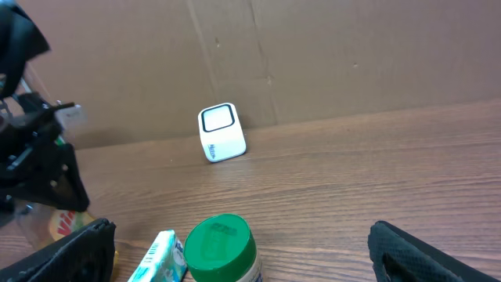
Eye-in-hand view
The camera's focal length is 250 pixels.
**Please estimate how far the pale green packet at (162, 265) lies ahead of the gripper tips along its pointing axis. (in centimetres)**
Roughly 12.1 centimetres

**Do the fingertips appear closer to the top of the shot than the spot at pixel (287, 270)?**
Yes

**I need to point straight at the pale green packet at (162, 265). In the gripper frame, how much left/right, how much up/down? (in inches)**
Left by 3.7 inches, down by 6.6 inches

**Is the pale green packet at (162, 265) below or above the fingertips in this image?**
Below

